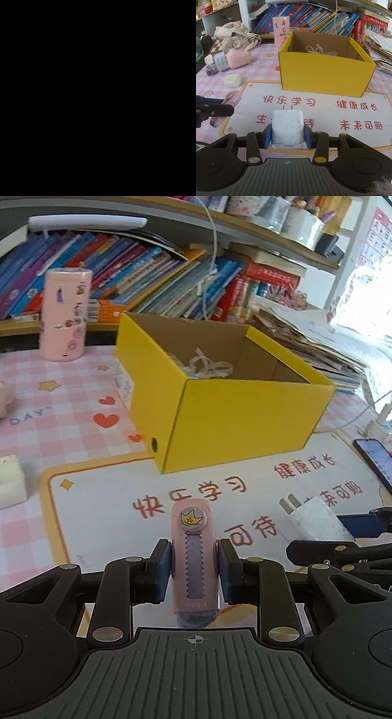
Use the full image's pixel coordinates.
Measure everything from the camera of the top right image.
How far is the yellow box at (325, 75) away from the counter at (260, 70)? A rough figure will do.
The yellow box at (325, 75) and the counter at (260, 70) are 242mm apart.
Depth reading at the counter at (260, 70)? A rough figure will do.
The counter at (260, 70) is at a depth of 396mm.
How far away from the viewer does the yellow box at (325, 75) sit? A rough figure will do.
In camera coordinates, the yellow box at (325, 75) has a depth of 267mm.
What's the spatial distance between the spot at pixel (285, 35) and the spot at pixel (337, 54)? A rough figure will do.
Measured point to point, the spot at pixel (285, 35) and the spot at pixel (337, 54) are 264mm apart.
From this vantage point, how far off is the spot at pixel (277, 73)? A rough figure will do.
The spot at pixel (277, 73) appears at a camera distance of 382mm.
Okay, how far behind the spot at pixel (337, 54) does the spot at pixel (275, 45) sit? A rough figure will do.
Measured from the camera, the spot at pixel (275, 45) sits behind the spot at pixel (337, 54) by 122mm.
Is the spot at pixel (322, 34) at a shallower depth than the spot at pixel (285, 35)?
yes
